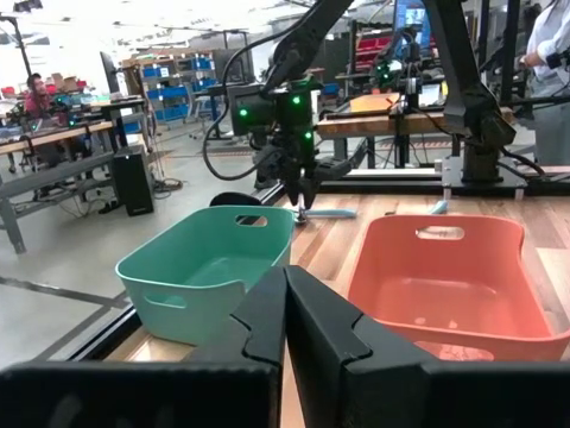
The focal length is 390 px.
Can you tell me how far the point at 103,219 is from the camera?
3.422 metres

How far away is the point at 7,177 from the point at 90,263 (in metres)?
1.260

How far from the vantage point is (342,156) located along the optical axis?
184.2cm

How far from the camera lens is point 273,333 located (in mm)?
66

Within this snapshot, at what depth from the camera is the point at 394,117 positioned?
1700 mm

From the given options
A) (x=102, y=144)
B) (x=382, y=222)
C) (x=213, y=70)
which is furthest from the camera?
(x=213, y=70)

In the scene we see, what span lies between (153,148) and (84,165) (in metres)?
1.873

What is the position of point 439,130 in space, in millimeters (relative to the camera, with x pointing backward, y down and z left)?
(-1668, -350, -643)

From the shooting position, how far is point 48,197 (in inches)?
135.56

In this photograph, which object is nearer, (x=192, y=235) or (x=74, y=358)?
(x=74, y=358)

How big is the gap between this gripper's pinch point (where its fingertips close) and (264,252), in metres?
0.409

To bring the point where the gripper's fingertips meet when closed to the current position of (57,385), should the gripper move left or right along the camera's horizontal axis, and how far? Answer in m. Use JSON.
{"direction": "left", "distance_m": 0.021}

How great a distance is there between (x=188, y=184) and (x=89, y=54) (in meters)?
2.282

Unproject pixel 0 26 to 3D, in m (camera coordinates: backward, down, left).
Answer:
(-3.931, -2.050, 3.108)

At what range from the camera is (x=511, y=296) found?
14.97 inches

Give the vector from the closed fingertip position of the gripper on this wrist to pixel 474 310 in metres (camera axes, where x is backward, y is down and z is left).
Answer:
(-0.280, 0.074, -0.183)

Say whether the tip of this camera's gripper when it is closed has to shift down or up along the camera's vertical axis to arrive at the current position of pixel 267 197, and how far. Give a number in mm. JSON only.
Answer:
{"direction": "up", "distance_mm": 52}

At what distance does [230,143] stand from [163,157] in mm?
999

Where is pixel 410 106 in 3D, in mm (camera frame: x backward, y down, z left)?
(-1792, -485, -560)

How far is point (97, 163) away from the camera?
132.85 inches

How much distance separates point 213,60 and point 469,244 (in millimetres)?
5470

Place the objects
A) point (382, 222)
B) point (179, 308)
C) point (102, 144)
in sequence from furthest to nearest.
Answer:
point (102, 144) > point (382, 222) > point (179, 308)

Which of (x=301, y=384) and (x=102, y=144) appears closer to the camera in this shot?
(x=301, y=384)

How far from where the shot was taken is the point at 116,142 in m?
3.883

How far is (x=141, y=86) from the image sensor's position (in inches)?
196.09

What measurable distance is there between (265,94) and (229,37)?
5158 millimetres
